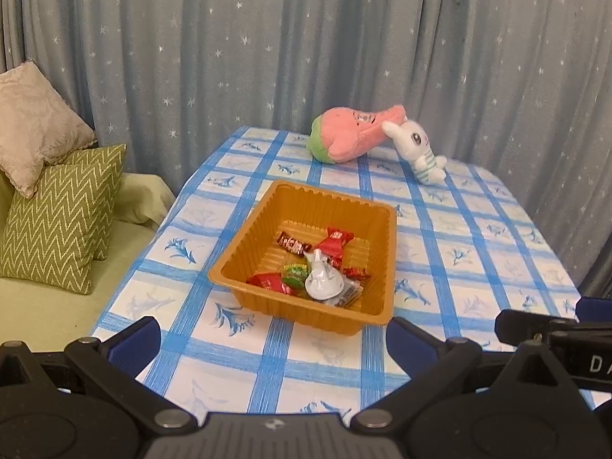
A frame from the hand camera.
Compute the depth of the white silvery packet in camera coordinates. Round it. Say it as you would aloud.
forty-five centimetres

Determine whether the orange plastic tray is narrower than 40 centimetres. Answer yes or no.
yes

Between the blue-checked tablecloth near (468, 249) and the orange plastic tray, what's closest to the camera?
the orange plastic tray

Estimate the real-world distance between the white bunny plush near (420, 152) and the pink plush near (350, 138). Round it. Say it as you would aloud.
seventeen centimetres

